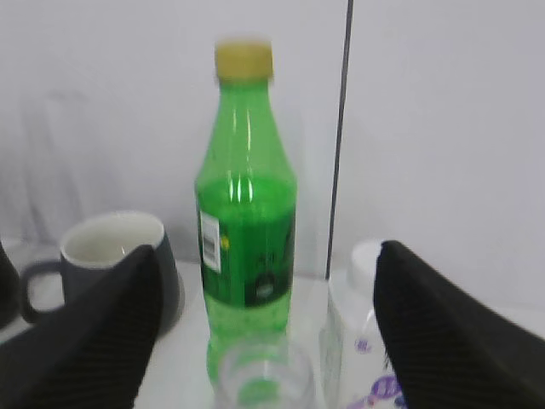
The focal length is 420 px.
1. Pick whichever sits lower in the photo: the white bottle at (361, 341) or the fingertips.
The white bottle at (361, 341) is lower in the photo.
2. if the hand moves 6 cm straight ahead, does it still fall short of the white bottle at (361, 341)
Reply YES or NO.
YES
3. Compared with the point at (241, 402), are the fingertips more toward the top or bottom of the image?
The fingertips are closer to the top edge than the point at (241, 402).
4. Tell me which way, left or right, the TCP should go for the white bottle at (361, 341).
Pretty sure it's right.
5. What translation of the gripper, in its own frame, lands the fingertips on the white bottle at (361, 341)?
It's 5.5 cm to the right, 11.0 cm down and 8.6 cm forward.
